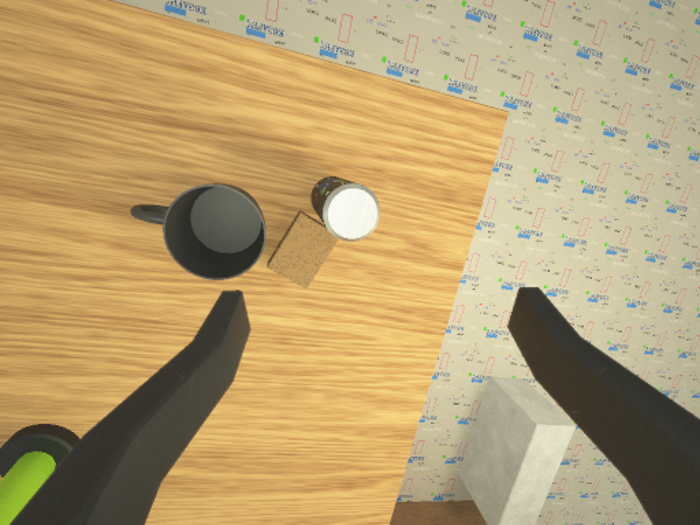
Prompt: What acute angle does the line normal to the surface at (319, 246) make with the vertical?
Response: 0 degrees

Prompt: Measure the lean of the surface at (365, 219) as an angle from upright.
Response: 90 degrees

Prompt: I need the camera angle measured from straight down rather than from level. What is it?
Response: 20 degrees

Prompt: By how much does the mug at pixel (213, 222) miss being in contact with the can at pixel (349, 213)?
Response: 5.5 centimeters

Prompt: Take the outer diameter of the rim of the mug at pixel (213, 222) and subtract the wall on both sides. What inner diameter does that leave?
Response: 9.2 centimeters

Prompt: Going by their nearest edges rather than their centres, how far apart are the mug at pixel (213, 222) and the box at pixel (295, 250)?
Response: 2.3 centimeters

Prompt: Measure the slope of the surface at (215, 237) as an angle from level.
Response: 0 degrees

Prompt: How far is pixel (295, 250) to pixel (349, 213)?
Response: 13.3 centimeters

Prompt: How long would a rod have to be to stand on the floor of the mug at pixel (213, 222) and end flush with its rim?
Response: 7.8 centimeters

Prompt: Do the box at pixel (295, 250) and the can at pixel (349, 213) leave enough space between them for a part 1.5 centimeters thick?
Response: nope

